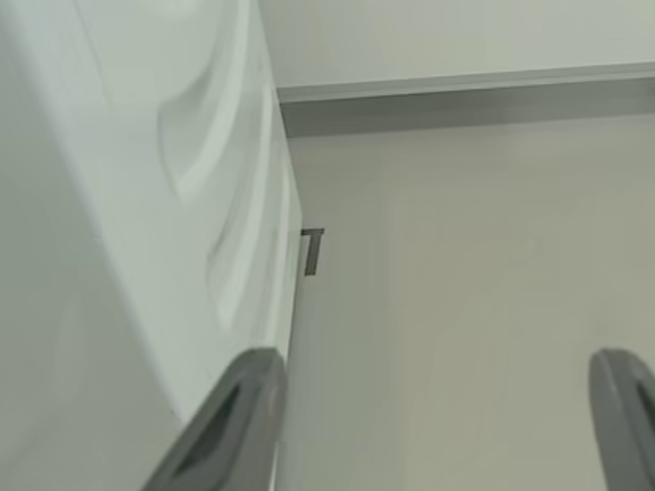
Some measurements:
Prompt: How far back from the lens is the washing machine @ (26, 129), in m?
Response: 0.286

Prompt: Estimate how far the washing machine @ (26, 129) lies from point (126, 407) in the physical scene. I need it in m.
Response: 0.146

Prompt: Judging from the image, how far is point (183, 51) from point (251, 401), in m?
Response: 0.376

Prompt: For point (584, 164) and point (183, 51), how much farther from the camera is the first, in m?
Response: 0.423

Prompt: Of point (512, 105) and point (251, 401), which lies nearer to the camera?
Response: point (251, 401)

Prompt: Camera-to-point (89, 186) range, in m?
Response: 0.304

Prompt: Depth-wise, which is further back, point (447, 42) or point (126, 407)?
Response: point (447, 42)

